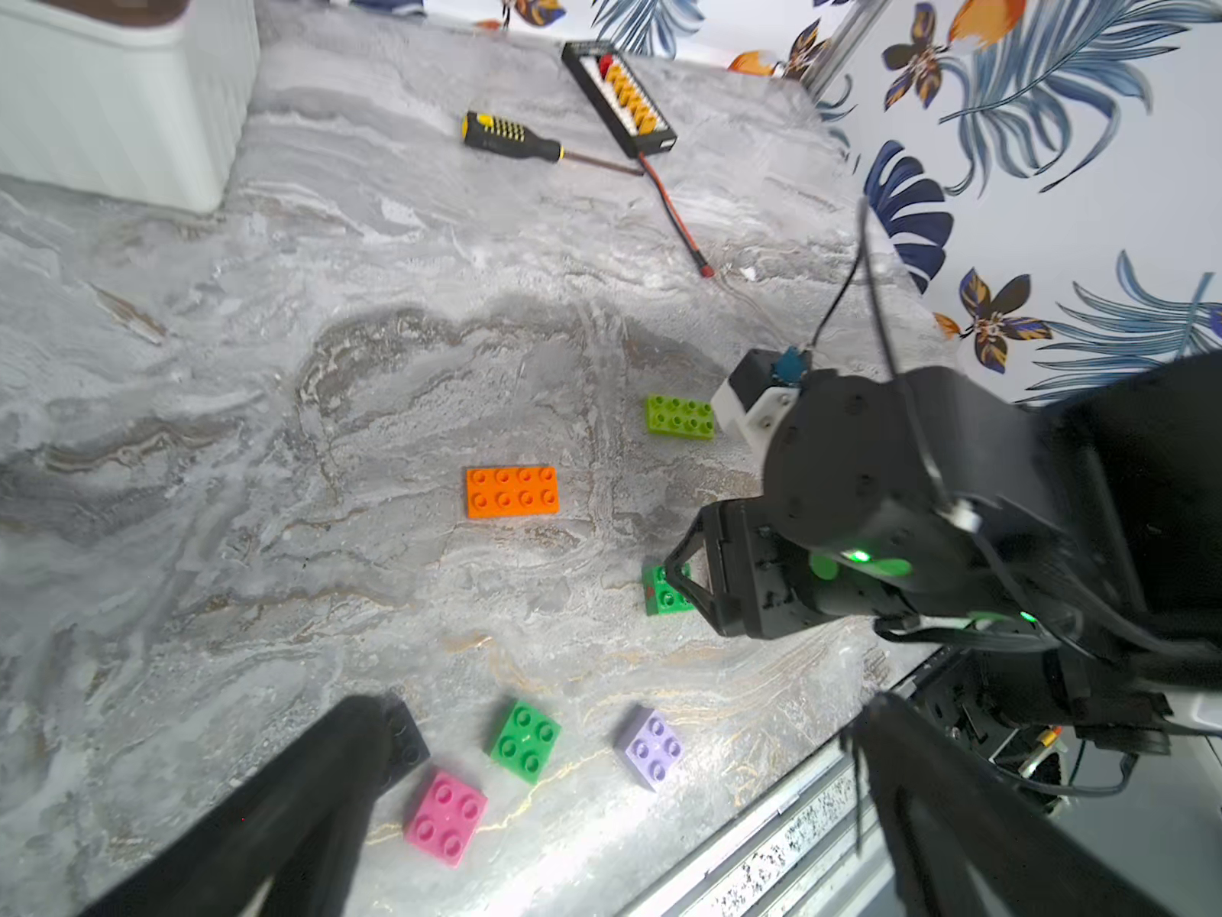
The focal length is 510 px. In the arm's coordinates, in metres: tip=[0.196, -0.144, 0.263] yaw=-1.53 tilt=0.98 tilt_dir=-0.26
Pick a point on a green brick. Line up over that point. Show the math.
Green brick: at (522, 750)
Going straight down, the gripper lands at: (452, 708)
Gap right in the picture ≈ 0.040 m
Gap up in the picture ≈ -0.021 m
Picture right, in the arm's axes = (cos(yaw), sin(yaw)) = (cos(-1.53), sin(-1.53)) = (0.041, -0.999)
Picture up, in the arm's axes = (-sin(yaw), cos(yaw)) = (0.999, 0.041)
Move = gap right × picture right + gap up × picture up = 0.040 × (0.041, -0.999) + (-0.021) × (0.999, 0.041) = (-0.019, -0.041) m
New position = tip + move = (0.196, -0.144) + (-0.019, -0.041) = (0.177, -0.185) m
Distance to move = √((-0.019)² + (-0.041)²) = 0.045 m
Lined up before the move (within 0.02 m)? 0.045 ≥ 0.02, so no
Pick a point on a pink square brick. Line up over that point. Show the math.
Pink square brick: at (440, 832)
Going straight down, the gripper lands at: (452, 708)
Gap right in the picture ≈ 0.000 m
Gap up in the picture ≈ -0.055 m
Picture right, in the arm's axes = (cos(yaw), sin(yaw)) = (cos(-1.53), sin(-1.53)) = (0.041, -0.999)
Picture up, in the arm's axes = (-sin(yaw), cos(yaw)) = (0.999, 0.041)
Move = gap right × picture right + gap up × picture up = 0.000 × (0.041, -0.999) + (-0.055) × (0.999, 0.041) = (-0.055, -0.002) m
New position = tip + move = (0.196, -0.144) + (-0.055, -0.002) = (0.141, -0.146) m
Distance to move = √((-0.055)² + (-0.002)²) = 0.055 m
Lined up before the move (within 0.02 m)? 0.055 ≥ 0.02, so no
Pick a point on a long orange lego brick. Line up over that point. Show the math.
Long orange lego brick: at (506, 491)
Going straight down, the gripper lands at: (452, 708)
Gap right in the picture ≈ 0.018 m
Gap up in the picture ≈ 0.127 m
Picture right, in the arm's axes = (cos(yaw), sin(yaw)) = (cos(-1.53), sin(-1.53)) = (0.041, -0.999)
Picture up, in the arm's axes = (-sin(yaw), cos(yaw)) = (0.999, 0.041)
Move = gap right × picture right + gap up × picture up = 0.018 × (0.041, -0.999) + 0.127 × (0.999, 0.041) = (0.128, -0.013) m
New position = tip + move = (0.196, -0.144) + (0.128, -0.013) = (0.324, -0.157) m
Distance to move = √(0.128² + (-0.013)²) = 0.129 m
Lined up before the move (within 0.02 m)? 0.129 ≥ 0.02, so no
